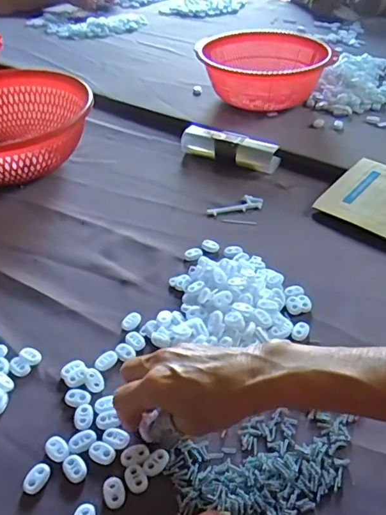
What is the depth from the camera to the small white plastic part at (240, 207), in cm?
66.1
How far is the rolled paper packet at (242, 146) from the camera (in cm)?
75.3
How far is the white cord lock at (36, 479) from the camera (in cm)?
37.3
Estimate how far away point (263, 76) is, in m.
0.831
